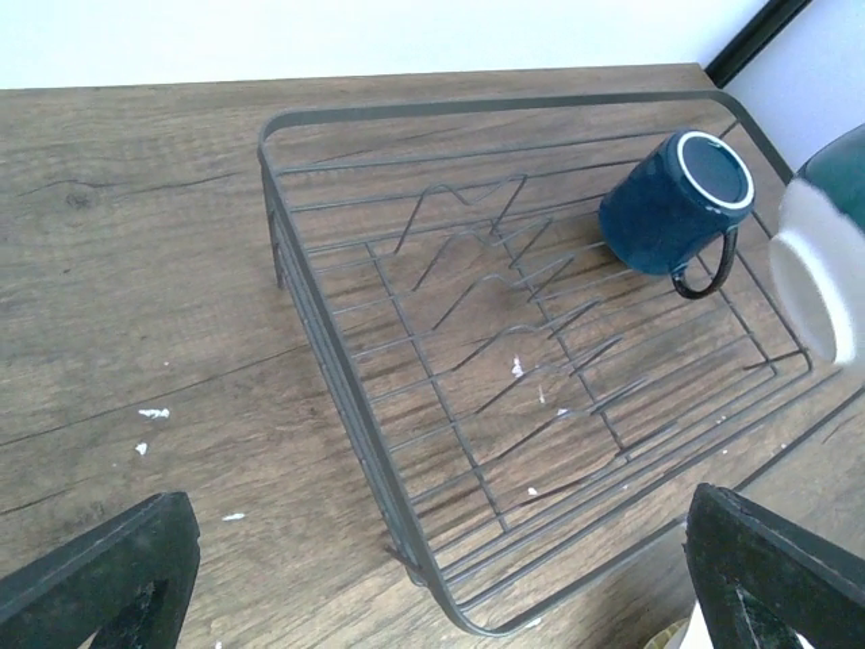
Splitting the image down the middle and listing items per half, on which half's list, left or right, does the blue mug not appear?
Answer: left
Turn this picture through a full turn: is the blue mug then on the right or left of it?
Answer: right
